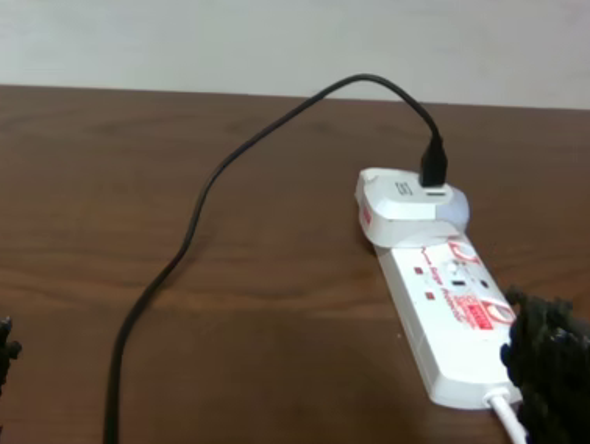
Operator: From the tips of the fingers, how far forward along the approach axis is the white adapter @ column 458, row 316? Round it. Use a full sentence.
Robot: Along where the gripper points, the separation between its tips and the white adapter @ column 458, row 316 is 6in.
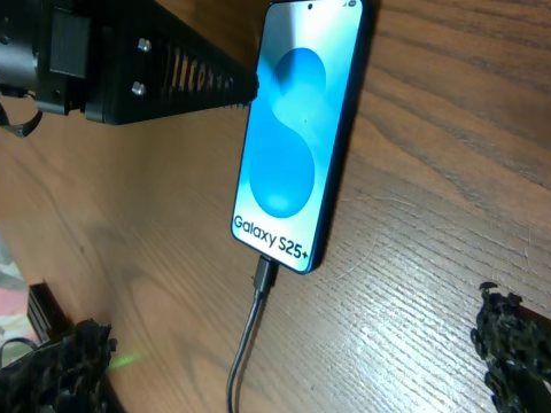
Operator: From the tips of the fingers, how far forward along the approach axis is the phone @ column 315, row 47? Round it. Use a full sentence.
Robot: Along where the gripper points, the separation between its tips and the phone @ column 315, row 47 is 6in.
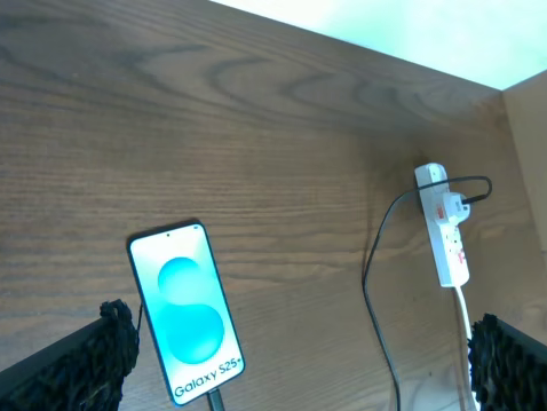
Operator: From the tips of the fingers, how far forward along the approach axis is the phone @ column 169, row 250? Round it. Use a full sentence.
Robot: Along where the gripper points, the separation between its tips and the phone @ column 169, row 250 is 9in.
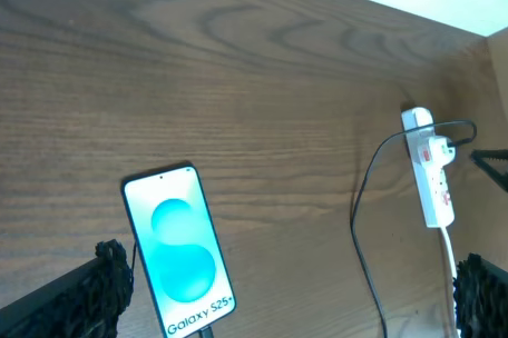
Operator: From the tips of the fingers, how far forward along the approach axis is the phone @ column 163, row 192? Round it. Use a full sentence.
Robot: Along where the gripper points, the separation between its tips and the phone @ column 163, row 192 is 9in.
